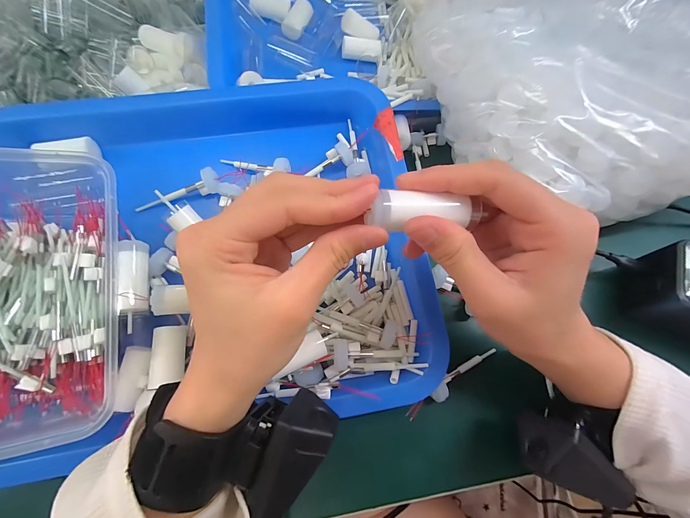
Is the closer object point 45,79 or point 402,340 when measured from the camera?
point 402,340

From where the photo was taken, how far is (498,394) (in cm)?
21.6

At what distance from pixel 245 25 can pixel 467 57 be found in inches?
8.52

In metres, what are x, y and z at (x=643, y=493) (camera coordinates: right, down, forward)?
(0.180, 0.142, 0.178)

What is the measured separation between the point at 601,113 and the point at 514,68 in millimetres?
70

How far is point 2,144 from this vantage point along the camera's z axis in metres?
0.22

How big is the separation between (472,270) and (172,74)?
31.9 cm

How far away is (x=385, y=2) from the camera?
35.6 cm

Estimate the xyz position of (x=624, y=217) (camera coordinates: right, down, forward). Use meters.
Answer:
(0.227, -0.034, 0.240)

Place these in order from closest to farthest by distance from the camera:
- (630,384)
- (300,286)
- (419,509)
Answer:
(300,286) < (630,384) < (419,509)

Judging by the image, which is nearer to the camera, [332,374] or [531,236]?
[531,236]

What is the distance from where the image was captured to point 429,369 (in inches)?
7.79

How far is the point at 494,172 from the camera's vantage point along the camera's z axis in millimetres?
128

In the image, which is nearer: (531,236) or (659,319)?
(531,236)

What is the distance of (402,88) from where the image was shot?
284mm

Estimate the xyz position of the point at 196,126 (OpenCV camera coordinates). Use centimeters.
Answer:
(-14.1, -12.5, 27.8)

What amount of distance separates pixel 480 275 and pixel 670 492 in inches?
7.00

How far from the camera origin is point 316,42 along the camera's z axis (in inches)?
12.26

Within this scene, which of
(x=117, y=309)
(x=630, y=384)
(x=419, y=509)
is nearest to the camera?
(x=630, y=384)

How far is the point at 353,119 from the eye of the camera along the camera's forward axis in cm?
27.2

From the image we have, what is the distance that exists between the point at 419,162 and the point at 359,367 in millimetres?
203

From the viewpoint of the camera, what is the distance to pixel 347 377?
0.683 ft

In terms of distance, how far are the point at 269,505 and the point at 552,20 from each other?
15.52 inches
